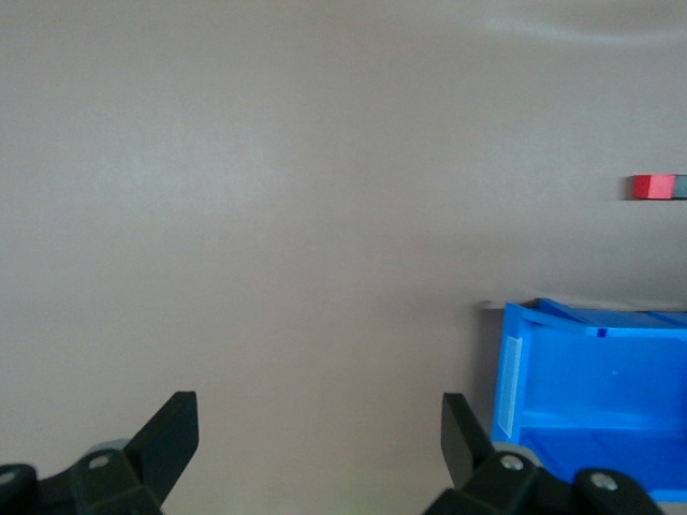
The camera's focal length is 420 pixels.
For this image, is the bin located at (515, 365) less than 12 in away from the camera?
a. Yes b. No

b

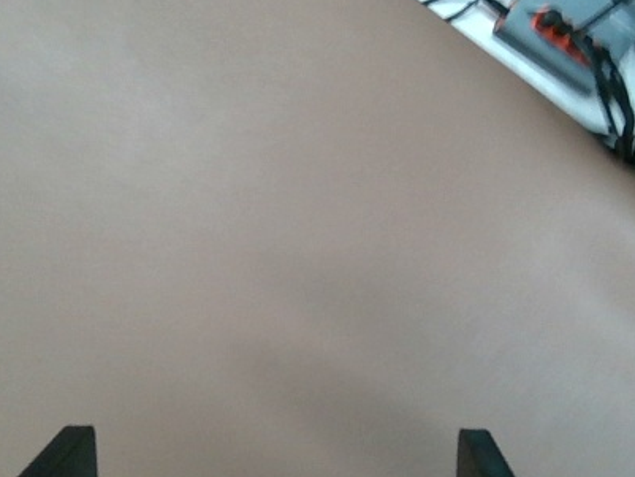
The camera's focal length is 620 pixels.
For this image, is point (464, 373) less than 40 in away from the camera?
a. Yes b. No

a

